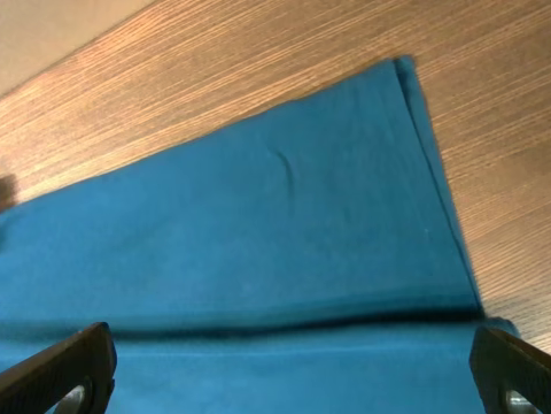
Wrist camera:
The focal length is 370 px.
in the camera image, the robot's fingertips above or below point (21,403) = Above.
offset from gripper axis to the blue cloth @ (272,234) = 27 millimetres left / 94 millimetres down.
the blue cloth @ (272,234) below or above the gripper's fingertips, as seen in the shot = Above.
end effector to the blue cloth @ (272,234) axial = 228 millimetres.
